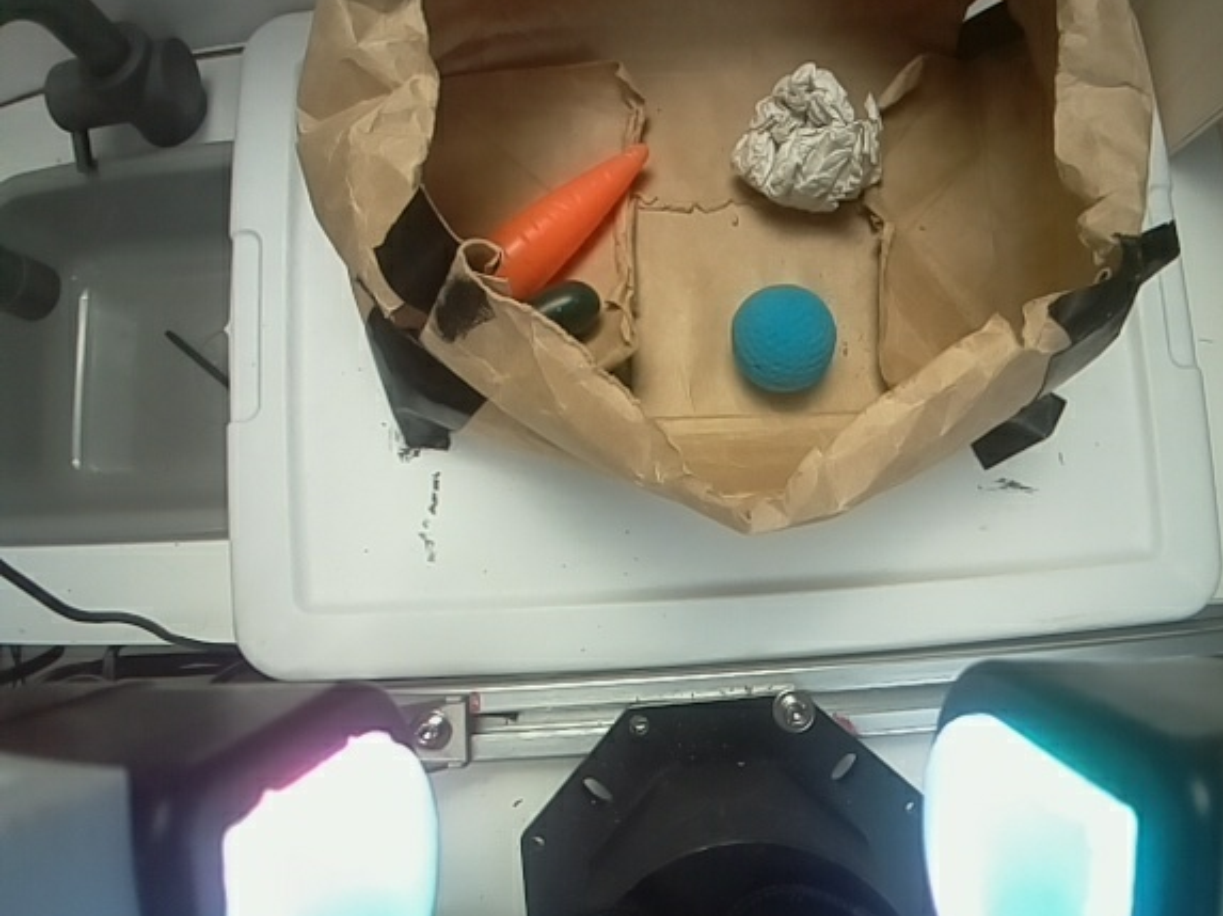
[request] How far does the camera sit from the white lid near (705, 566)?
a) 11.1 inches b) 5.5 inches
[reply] a)
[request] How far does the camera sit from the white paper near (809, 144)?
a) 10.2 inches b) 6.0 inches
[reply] a)
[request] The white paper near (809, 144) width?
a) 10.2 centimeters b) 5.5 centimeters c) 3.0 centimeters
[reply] b)
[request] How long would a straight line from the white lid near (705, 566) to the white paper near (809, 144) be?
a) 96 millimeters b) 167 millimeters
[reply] b)
